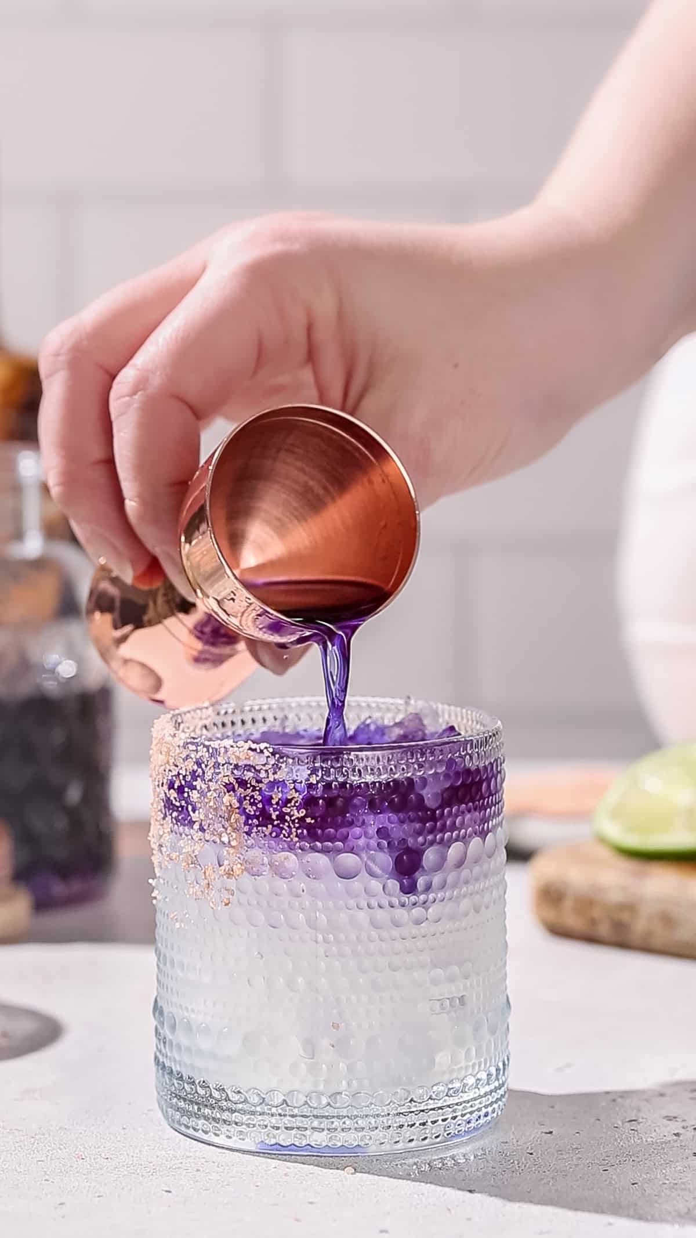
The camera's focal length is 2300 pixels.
- would the hobnail textured glass at column 330, row 928 be more than 5 cm across
- yes
- Is the copper jigger's width bigger than 2.2 cm?
- yes
